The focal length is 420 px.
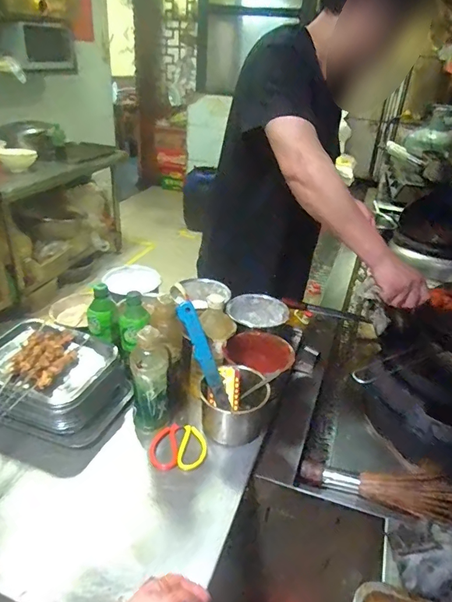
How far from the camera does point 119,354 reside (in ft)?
2.85

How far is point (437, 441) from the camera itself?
2.640ft

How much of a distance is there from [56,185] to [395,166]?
1.83 metres

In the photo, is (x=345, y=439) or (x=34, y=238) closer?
(x=345, y=439)

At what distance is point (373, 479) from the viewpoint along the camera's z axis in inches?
29.56

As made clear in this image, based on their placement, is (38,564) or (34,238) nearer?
(38,564)

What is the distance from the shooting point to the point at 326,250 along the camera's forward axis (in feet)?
7.51

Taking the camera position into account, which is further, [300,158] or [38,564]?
[300,158]

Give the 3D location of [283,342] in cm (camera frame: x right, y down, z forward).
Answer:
(12.7, 9.1, 93.0)

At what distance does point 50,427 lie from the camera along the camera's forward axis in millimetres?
758

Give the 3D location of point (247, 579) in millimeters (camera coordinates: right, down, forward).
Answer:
(46, 593, 897)

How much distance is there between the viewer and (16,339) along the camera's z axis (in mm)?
870

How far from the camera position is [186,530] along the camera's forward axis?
678 millimetres

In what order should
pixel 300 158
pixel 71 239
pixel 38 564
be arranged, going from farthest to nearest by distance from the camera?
pixel 71 239 → pixel 300 158 → pixel 38 564

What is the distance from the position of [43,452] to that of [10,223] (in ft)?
5.21

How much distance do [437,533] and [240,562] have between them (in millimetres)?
455

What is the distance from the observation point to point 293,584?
89.8cm

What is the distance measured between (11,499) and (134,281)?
0.55 m

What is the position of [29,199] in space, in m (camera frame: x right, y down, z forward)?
(-1.032, -0.533, 2.212)

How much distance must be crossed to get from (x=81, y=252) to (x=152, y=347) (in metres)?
2.13

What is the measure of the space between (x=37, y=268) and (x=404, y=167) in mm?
2011

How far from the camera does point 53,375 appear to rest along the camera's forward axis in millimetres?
784

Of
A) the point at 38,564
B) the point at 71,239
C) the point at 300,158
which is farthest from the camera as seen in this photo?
the point at 71,239
